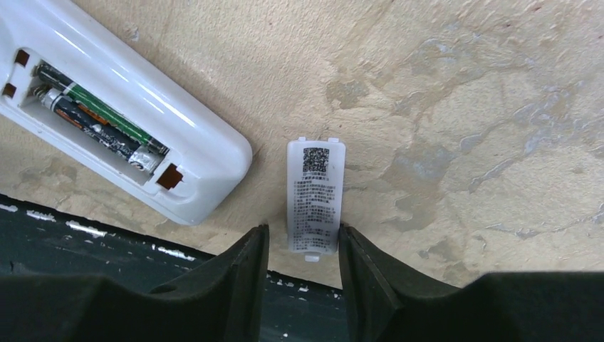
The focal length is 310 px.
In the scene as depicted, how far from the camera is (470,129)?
0.123m

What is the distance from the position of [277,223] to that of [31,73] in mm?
106

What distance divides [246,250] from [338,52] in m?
0.077

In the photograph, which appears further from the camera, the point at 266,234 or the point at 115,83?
the point at 266,234

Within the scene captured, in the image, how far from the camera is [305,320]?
185 mm

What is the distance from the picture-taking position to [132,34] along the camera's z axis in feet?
0.357

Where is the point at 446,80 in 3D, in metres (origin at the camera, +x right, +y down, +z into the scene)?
(0.051, -0.035, 0.113)

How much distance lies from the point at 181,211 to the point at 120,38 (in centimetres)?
6.7

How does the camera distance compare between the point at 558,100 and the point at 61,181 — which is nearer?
the point at 558,100

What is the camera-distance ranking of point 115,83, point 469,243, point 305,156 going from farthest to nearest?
point 469,243 → point 305,156 → point 115,83

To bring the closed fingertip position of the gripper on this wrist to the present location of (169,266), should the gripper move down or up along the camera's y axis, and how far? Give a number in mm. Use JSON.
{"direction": "down", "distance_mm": 23}

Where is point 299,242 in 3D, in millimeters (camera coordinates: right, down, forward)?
(-4, 32, 150)

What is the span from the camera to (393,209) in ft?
0.473

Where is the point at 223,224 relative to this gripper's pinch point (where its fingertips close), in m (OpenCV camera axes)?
(-0.040, -0.002, 0.005)

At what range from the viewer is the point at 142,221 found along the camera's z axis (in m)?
0.154

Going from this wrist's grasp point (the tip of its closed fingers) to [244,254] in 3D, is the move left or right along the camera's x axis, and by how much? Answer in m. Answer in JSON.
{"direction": "left", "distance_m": 0.019}

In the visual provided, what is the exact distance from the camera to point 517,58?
0.356 feet

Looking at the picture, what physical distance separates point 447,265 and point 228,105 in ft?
0.442

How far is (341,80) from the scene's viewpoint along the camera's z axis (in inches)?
4.52

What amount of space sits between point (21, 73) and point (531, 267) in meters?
0.231

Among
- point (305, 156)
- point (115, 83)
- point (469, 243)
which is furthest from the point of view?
point (469, 243)

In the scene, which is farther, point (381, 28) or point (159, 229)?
point (159, 229)

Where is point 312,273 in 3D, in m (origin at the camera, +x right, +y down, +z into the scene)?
(0.003, 0.054, 0.169)

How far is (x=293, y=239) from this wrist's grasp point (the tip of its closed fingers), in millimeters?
7

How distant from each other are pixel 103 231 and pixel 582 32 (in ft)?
0.713

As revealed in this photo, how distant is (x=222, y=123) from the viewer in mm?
117

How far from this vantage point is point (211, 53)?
11.2 centimetres
